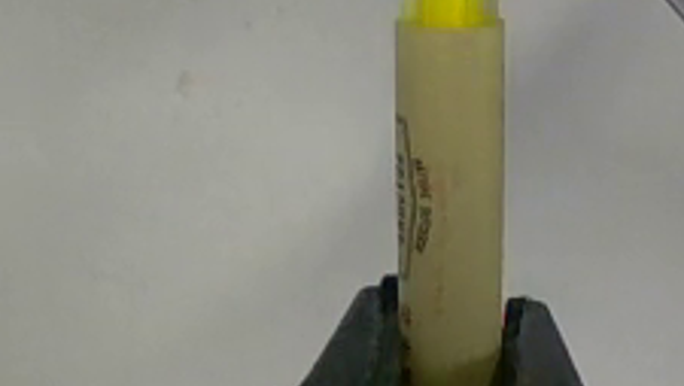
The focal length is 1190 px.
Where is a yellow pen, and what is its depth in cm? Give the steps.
Location: (448, 28)
Edges: (399, 235), (500, 235)
Size in pixels = 500 - 399 = 101 px
True size ≈ 1.0 cm
Depth = focal length × true size / size in pixels = 1190 × 1.0 / 101 = 11.8 cm
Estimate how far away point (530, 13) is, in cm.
64.3
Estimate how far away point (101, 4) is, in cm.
49.4
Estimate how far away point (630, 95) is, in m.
0.66
